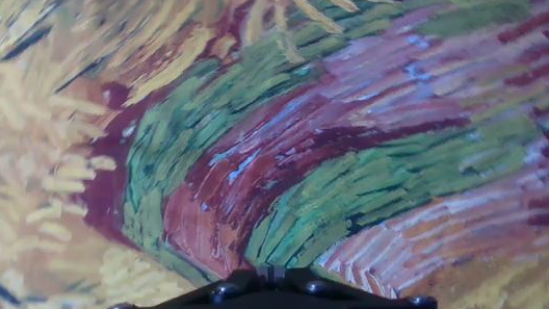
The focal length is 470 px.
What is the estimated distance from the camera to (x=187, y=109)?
0.436m

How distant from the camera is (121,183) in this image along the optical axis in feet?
1.441

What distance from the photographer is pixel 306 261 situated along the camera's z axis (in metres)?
0.426

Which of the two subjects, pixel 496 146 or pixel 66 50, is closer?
pixel 496 146

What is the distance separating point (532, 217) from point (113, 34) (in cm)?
41.2

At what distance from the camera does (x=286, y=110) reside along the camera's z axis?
427 mm

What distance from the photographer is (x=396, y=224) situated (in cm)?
41.9

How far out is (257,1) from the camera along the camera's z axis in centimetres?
42.9

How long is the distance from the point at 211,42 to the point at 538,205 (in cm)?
32.4

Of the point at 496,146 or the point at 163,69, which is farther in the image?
the point at 163,69

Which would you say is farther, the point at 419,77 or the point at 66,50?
the point at 66,50

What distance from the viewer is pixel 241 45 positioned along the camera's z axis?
431mm

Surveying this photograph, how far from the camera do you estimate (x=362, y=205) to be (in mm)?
421

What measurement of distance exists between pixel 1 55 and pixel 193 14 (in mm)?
188

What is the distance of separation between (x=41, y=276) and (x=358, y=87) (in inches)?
13.45

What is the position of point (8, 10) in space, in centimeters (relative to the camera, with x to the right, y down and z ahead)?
(-25.3, -13.6, 44.9)

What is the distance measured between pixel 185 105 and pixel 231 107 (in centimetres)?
4.3

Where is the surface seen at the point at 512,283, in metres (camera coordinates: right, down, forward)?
(0.207, 0.112, 0.411)

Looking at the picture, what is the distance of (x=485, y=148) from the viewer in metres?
0.411

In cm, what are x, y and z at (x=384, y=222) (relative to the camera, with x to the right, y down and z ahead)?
(9.8, 6.0, 42.0)

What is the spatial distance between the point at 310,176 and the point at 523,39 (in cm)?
22.1
